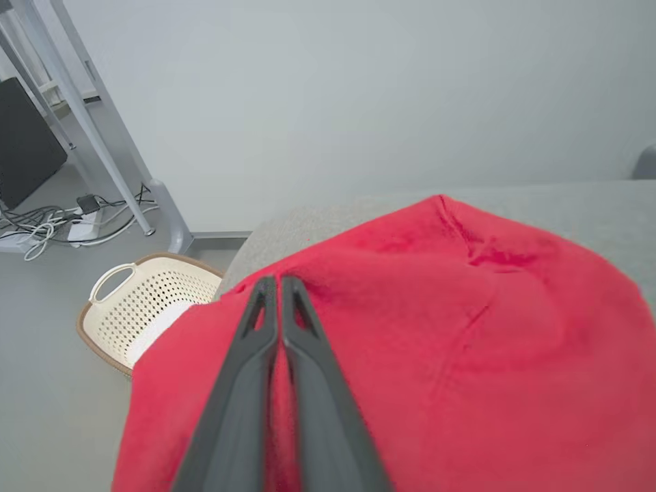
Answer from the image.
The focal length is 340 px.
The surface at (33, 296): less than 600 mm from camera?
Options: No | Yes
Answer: No
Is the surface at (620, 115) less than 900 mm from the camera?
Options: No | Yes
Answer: Yes
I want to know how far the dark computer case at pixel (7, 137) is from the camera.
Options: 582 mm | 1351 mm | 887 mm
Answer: 1351 mm
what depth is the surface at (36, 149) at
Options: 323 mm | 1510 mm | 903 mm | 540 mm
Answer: 1510 mm
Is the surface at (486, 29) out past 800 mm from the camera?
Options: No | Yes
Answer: No
